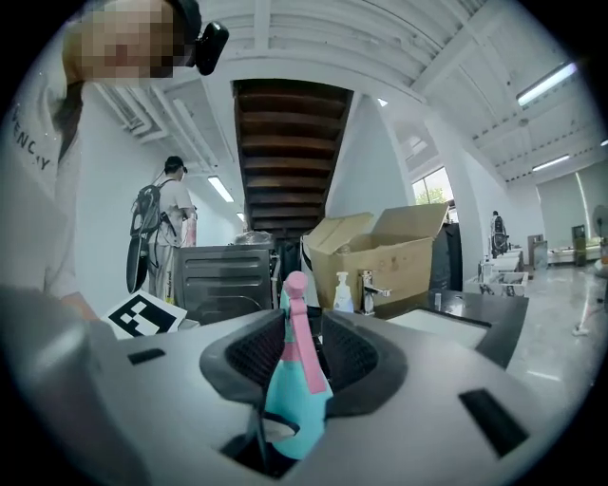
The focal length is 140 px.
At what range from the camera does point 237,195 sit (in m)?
3.411

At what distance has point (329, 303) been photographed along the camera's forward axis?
2.070 ft

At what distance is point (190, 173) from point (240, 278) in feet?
8.551

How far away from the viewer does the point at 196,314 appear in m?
0.589

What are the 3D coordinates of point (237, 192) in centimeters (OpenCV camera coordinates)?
(-163.3, -121.4, 326.5)

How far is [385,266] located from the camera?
0.535 meters

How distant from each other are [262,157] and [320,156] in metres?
0.750

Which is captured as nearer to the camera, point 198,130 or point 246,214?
point 198,130

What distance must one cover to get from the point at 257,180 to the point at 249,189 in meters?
0.190

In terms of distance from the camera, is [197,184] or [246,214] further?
[197,184]

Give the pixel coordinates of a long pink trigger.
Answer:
(306, 352)

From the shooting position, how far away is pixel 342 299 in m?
0.438

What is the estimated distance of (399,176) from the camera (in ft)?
3.023

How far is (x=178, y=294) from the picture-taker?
0.580 m

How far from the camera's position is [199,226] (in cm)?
263.7

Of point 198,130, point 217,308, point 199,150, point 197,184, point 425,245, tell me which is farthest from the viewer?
point 197,184

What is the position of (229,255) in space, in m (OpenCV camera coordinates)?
(-0.369, 0.073, 0.661)

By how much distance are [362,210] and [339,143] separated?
88.3cm
